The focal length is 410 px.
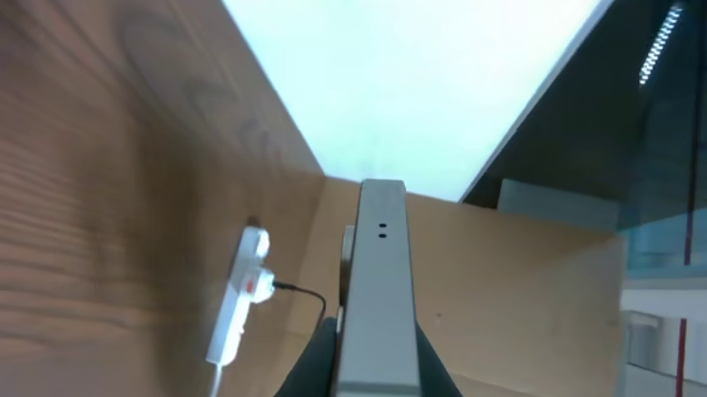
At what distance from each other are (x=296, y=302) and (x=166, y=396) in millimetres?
524

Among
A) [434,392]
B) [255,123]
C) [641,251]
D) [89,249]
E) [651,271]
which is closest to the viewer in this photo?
[434,392]

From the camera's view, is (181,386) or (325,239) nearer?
(181,386)

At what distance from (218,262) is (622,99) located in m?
0.72

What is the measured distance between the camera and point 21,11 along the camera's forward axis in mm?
241

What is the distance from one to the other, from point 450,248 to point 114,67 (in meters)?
0.84

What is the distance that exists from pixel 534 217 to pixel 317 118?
0.63m

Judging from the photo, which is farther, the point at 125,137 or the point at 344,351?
the point at 125,137

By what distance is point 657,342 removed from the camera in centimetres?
262.0

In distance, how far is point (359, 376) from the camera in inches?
2.60

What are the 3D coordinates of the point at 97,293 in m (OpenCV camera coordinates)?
(-0.218, 0.081, 0.353)

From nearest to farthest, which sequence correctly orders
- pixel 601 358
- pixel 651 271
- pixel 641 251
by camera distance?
pixel 601 358 → pixel 651 271 → pixel 641 251

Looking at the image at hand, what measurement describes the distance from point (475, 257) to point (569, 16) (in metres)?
0.73

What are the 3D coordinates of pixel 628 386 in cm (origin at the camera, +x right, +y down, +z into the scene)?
(192.8, 131.8, 275.9)

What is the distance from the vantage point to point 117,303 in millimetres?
381

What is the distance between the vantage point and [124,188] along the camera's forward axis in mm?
357

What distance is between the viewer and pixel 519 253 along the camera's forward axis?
982 mm

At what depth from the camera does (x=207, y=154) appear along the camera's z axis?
0.48 m

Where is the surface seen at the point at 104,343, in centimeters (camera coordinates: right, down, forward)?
(-22.5, 13.2, 37.6)

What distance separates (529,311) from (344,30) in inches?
31.50

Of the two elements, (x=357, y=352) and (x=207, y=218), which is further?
(x=207, y=218)

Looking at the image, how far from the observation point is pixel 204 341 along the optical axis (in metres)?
0.58

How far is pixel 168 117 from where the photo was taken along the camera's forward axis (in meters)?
0.40
